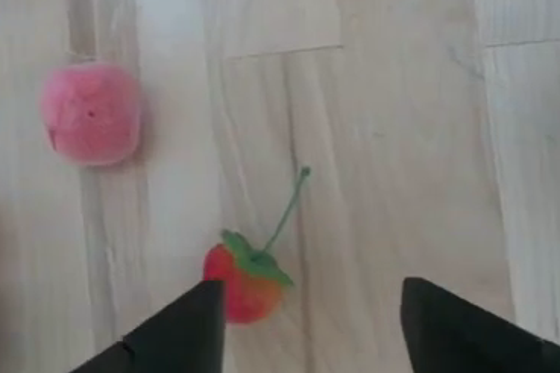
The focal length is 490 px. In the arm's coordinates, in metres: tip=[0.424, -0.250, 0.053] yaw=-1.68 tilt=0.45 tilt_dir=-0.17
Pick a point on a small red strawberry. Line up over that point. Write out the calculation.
Small red strawberry: pixel (243, 266)
Where the gripper would land: (299, 292)
Error right in the image ≈ -0.018 m
Error up in the image ≈ 0.008 m
Image right, in the arm's axes = (cos(yaw), sin(yaw)) = (cos(-1.68), sin(-1.68)) = (-0.109, -0.994)
Image up, in the arm's axes = (-sin(yaw), cos(yaw)) = (0.994, -0.109)
Move = error right × image right + error up × image up = -0.018 × (-0.109, -0.994) + 0.008 × (0.994, -0.109) = (0.010, 0.017) m
New position = tip + move = (0.424, -0.250) + (0.010, 0.017) = (0.434, -0.233) m
Distance to move = √(0.010² + 0.017²) = 0.01972 m
Already lined up (within 0.02 m)? 0.01972 < 0.02, so yes
